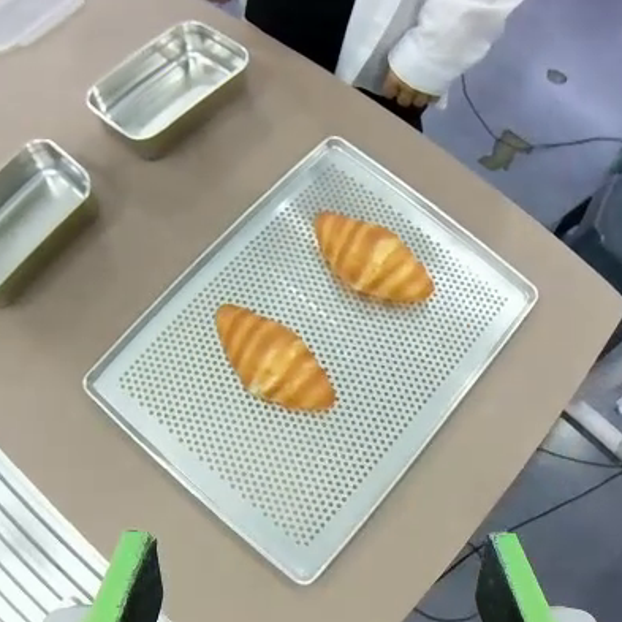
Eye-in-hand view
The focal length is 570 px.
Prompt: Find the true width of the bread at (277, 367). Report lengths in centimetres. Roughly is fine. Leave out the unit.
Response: 7

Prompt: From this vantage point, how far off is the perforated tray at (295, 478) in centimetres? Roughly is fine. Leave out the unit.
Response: 56

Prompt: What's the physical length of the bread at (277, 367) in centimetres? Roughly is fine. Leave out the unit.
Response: 13

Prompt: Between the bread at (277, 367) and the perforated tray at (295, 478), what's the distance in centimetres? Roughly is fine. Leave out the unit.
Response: 11

